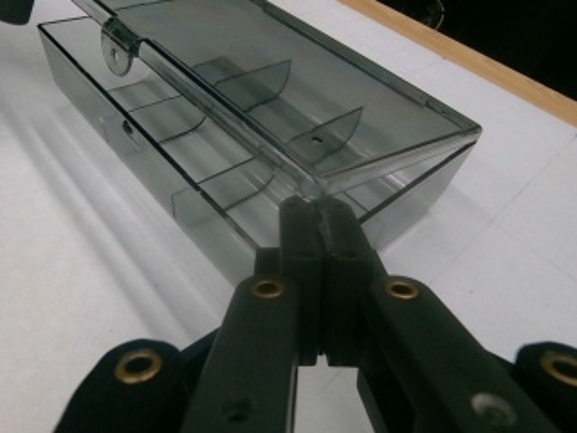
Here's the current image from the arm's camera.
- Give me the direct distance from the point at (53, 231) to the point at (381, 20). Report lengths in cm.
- around 39.8 cm
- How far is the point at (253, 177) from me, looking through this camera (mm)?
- around 200 mm
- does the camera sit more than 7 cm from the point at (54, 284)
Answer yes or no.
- yes
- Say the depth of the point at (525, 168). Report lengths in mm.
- around 250 mm
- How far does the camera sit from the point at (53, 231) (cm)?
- around 16.4 cm
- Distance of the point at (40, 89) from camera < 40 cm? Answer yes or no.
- yes
